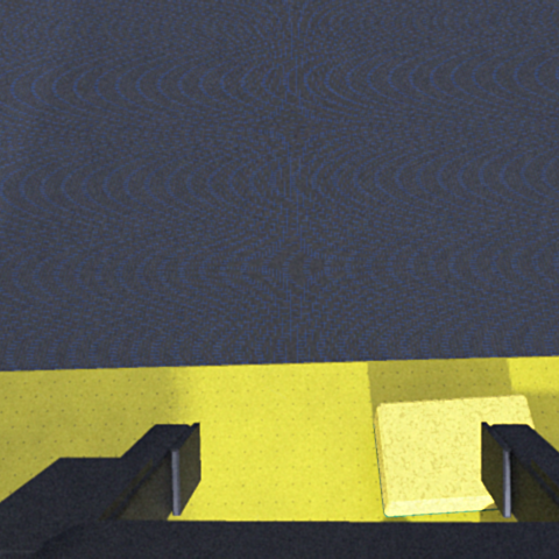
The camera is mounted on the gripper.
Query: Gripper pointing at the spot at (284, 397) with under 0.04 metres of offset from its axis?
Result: Nope.
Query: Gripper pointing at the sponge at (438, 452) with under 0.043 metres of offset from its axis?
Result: Nope.
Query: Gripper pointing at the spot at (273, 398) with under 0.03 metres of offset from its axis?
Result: Nope.
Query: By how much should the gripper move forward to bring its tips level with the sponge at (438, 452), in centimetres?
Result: About 16.6 centimetres along the axis.
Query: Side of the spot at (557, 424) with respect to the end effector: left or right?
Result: I'd say right.
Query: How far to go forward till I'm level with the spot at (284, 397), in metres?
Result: Around 0.224 metres forward.
